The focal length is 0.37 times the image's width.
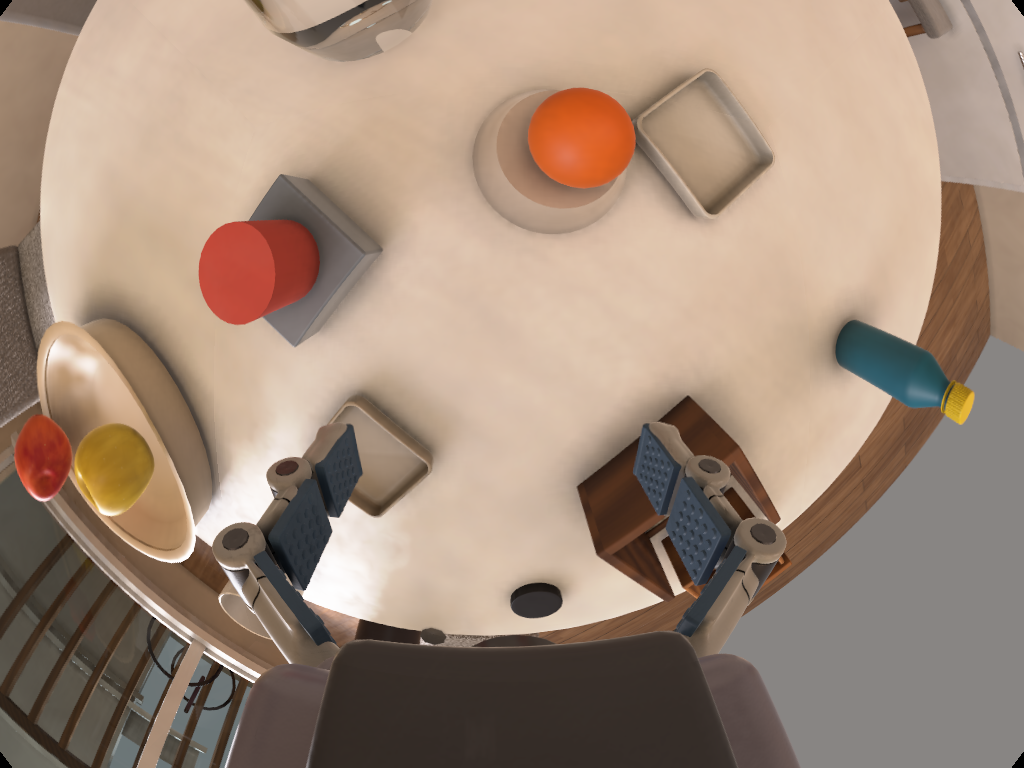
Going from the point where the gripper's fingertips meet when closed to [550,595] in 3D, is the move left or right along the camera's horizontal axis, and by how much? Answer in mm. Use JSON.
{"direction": "right", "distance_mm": 48}

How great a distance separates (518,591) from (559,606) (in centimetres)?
5.5

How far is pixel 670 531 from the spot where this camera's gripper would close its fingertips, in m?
0.067

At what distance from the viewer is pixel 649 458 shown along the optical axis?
0.127 m

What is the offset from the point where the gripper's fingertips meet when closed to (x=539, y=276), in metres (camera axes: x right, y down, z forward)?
(0.024, -0.100, 0.122)

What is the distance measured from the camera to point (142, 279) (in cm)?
23.2

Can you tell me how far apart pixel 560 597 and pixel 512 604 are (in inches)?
2.18

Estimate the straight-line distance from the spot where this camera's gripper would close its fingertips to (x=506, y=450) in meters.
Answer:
0.180

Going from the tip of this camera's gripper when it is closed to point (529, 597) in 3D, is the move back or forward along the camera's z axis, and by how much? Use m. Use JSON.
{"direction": "forward", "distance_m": 0.242}

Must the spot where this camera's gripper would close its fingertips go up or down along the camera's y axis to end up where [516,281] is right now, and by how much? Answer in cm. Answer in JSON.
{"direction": "up", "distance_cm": 9.7}

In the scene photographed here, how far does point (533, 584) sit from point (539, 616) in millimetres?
56

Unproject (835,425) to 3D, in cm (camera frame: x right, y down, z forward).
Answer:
(37.9, 4.9, 33.0)

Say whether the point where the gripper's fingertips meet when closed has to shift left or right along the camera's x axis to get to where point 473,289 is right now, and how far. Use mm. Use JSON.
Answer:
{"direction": "left", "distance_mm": 22}

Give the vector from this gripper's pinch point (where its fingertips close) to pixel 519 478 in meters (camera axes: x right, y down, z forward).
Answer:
(0.012, 0.059, 0.189)

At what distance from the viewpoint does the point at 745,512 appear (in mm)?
305

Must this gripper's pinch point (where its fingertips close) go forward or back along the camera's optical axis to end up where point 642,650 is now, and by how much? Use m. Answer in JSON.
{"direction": "back", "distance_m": 0.113}

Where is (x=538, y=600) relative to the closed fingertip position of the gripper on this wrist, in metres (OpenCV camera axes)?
(0.035, 0.222, 0.245)

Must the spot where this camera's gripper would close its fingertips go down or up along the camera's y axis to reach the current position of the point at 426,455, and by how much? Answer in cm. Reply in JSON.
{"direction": "down", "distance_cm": 3.4}

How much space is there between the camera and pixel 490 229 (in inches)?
9.68

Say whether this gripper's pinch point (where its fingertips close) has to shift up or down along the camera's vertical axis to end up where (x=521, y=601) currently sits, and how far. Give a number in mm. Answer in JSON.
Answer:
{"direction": "down", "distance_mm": 222}
